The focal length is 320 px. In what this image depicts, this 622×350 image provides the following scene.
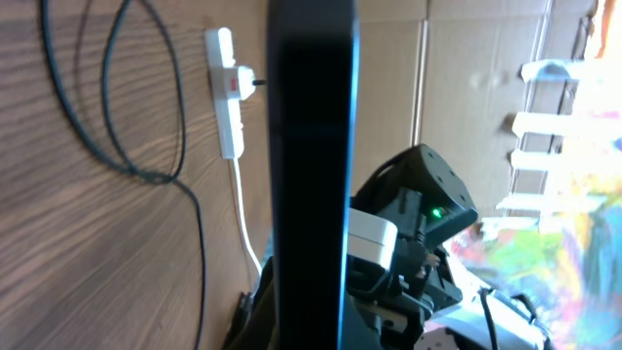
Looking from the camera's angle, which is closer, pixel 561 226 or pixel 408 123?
pixel 408 123

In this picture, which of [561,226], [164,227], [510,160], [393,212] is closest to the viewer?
[393,212]

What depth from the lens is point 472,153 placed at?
3.192 ft

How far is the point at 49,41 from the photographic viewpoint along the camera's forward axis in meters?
0.203

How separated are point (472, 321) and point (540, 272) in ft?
3.360

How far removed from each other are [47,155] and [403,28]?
866 millimetres

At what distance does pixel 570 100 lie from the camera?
0.900 m

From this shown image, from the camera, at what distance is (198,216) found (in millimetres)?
437

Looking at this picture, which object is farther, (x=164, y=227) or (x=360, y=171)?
(x=360, y=171)

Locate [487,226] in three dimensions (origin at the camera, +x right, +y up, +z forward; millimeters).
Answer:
(594, -173, 1061)

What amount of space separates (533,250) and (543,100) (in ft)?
1.699

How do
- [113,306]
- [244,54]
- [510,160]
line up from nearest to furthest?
[113,306]
[244,54]
[510,160]

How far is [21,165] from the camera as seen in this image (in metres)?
0.186

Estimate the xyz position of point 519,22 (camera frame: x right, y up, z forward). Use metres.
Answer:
(0.556, 0.405, 0.837)

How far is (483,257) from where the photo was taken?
3.632ft

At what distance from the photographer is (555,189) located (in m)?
0.999

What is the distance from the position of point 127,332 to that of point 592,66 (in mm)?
1189

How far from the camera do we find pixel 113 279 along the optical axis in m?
0.263

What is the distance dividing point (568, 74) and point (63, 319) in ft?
3.842

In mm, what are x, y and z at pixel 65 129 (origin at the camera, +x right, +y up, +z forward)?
(-170, 31, 218)

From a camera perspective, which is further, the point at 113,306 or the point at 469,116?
the point at 469,116

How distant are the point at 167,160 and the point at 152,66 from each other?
10.1 cm

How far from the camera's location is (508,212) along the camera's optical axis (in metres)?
1.038
